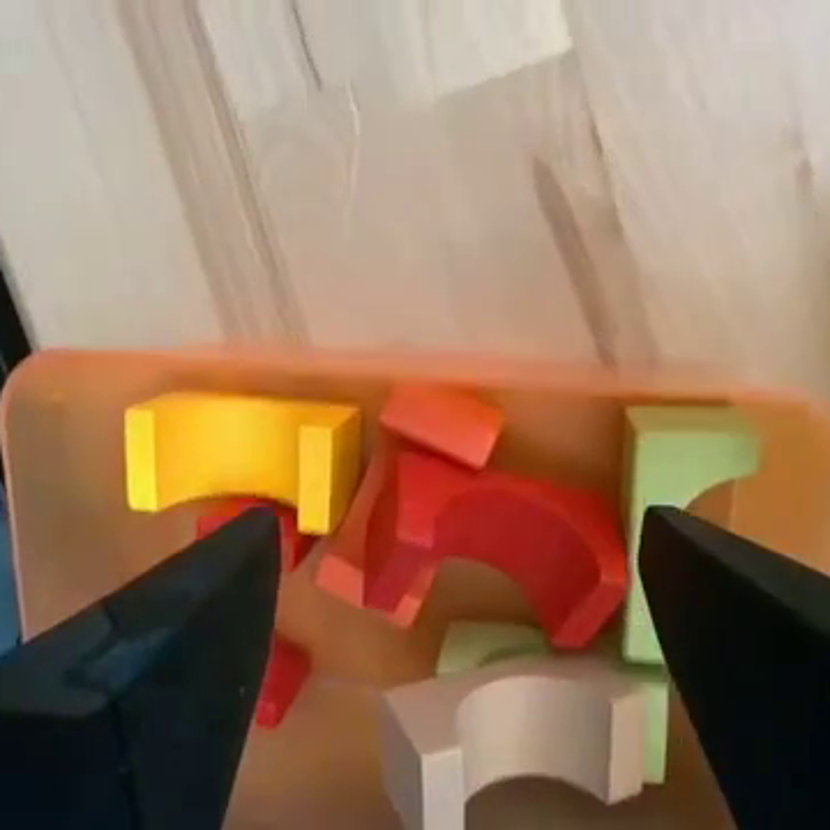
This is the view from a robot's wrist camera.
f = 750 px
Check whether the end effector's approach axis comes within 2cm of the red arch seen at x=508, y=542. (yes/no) no
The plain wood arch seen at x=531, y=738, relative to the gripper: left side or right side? Easy: right.
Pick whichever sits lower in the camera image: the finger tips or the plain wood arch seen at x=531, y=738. The plain wood arch seen at x=531, y=738 is lower in the camera image.
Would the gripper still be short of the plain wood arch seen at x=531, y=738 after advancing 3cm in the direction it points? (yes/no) yes
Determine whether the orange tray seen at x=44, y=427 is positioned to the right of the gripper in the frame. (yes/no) no
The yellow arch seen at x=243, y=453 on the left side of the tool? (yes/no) yes
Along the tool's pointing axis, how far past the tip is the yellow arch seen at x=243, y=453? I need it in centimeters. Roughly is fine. Roughly 9cm.
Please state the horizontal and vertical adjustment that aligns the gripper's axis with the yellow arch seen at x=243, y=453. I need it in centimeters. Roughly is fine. Move 5cm left and 3cm down.
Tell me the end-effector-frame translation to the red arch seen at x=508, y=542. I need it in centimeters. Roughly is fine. Shift 2cm right, 4cm down and 7cm forward.
